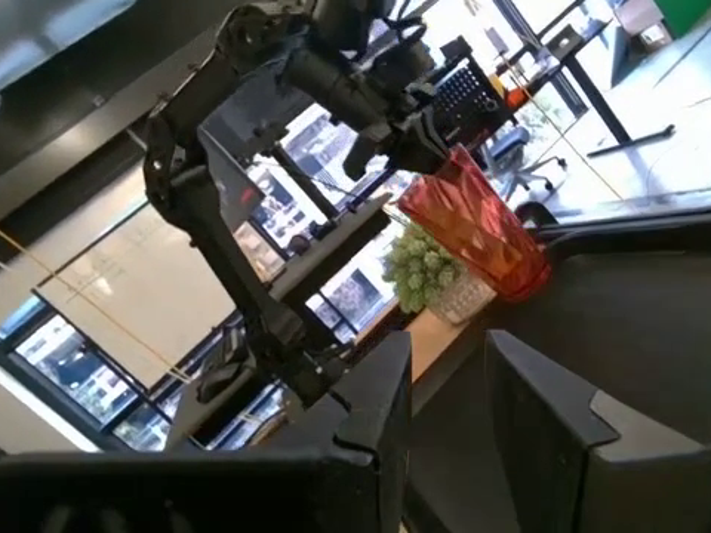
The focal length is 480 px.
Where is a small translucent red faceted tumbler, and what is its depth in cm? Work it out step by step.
Position in the image: (452, 205)
Endpoints: (453, 254), (508, 208)
Size in pixels = sqrt((508 - 453)^2 + (254 - 208)^2) = 72 px
True size ≈ 7.4 cm
Distance = focal length * true size / size in pixels = 480 * 7.4 / 72 = 49.3 cm
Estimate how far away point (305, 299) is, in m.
1.17
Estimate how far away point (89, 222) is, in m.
3.37
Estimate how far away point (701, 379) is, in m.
0.32
